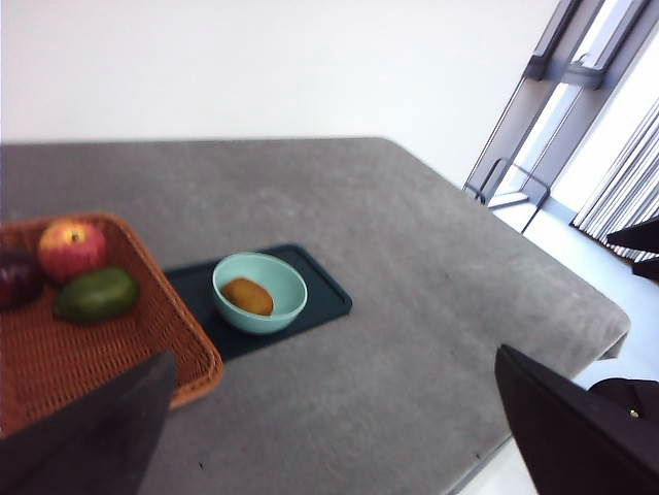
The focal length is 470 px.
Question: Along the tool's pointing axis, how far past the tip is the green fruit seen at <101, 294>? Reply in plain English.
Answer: Along the gripper's pointing direction, the green fruit seen at <101, 294> lies ahead of the fingertips by 13.4 in.

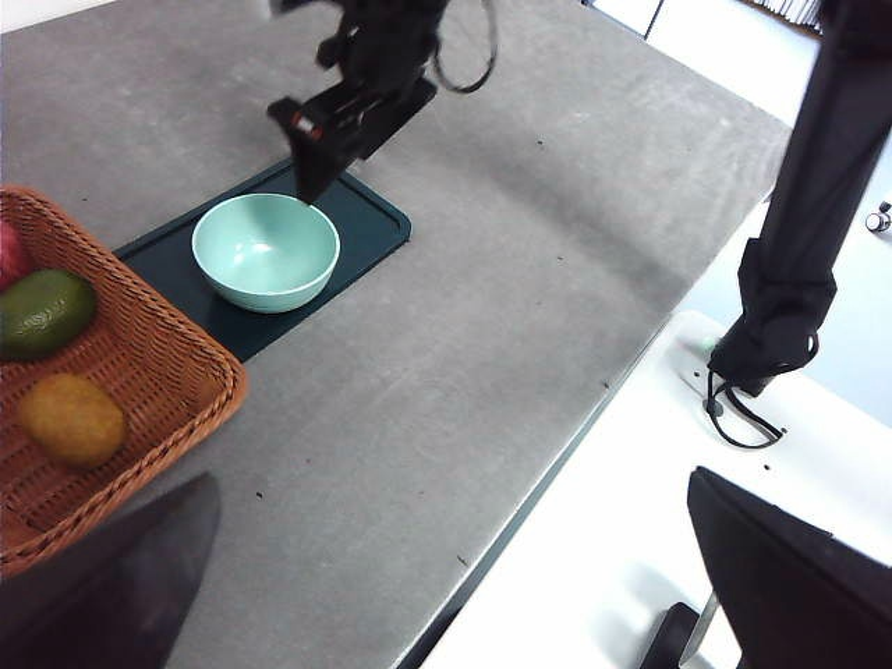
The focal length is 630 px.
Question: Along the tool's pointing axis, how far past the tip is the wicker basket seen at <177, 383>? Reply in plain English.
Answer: Along the gripper's pointing direction, the wicker basket seen at <177, 383> lies ahead of the fingertips by 13.6 in.

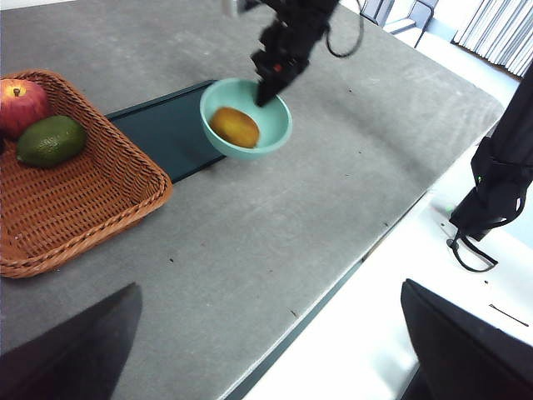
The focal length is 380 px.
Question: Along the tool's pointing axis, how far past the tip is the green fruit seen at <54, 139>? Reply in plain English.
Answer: Along the gripper's pointing direction, the green fruit seen at <54, 139> lies ahead of the fingertips by 13.9 in.

